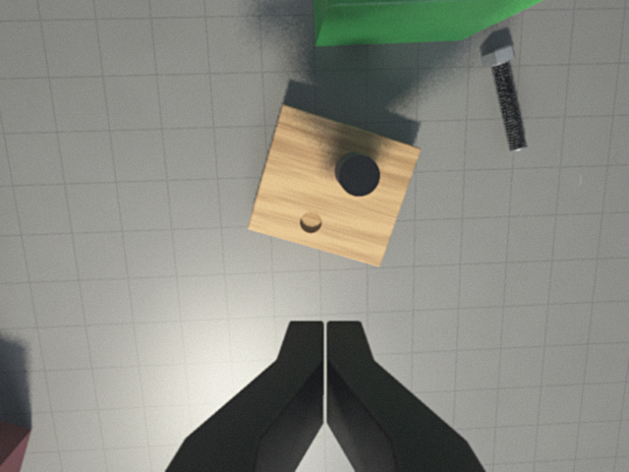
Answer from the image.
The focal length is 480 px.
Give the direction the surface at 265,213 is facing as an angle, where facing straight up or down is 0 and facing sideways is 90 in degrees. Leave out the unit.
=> 0
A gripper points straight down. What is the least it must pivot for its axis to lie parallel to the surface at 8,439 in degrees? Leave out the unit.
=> 0
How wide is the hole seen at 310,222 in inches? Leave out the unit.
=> 0.4
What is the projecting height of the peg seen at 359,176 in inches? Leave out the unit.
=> 0.8
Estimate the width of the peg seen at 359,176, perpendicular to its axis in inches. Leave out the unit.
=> 0.6
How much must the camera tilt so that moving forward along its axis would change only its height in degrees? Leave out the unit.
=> 13
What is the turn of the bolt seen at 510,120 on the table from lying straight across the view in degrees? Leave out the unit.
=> 72
